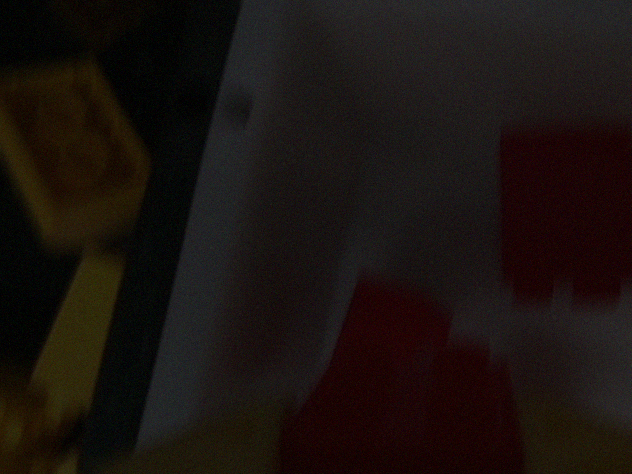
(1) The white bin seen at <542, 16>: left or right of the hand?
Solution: right
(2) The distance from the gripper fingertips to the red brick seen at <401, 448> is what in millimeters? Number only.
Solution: 22
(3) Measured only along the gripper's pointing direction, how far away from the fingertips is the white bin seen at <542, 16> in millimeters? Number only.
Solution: 44
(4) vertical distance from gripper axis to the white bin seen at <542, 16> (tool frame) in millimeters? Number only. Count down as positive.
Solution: -55
